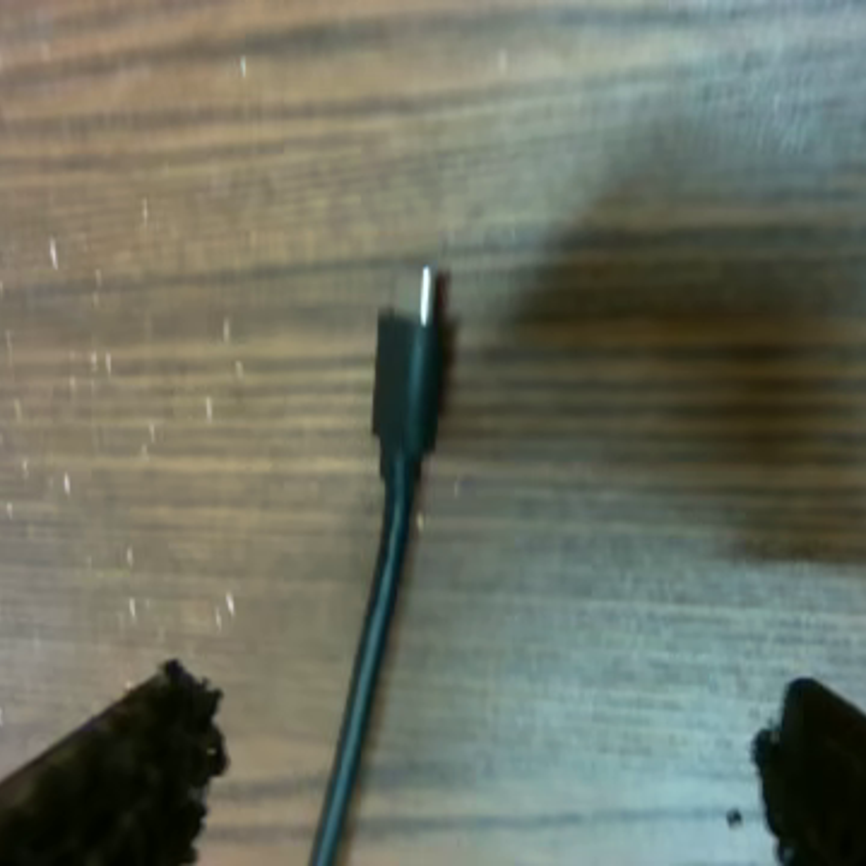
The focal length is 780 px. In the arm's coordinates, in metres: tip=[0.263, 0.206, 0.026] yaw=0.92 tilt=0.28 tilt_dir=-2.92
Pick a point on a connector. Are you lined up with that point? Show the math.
Connector: pixel (410, 335)
Going straight down, the gripper lands at: (555, 588)
Offset right in the image ≈ -0.023 m
Offset up in the image ≈ 0.042 m
Image right, in the arm's axes = (cos(yaw), sin(yaw)) = (cos(0.92), sin(0.92)) = (0.606, 0.796)
Image up, in the arm's axes = (-sin(yaw), cos(yaw)) = (-0.796, 0.606)
Move = offset right × image right + offset up × image up = -0.023 × (0.606, 0.796) + 0.042 × (-0.796, 0.606) = (-0.047, 0.007) m
Target = tip + move = (0.263, 0.206) + (-0.047, 0.007) = (0.216, 0.213) m
Distance to move = √((-0.047)² + 0.007²) = 0.048 m
Lined up (within 0.02 m)? 0.048 ≥ 0.02, so no
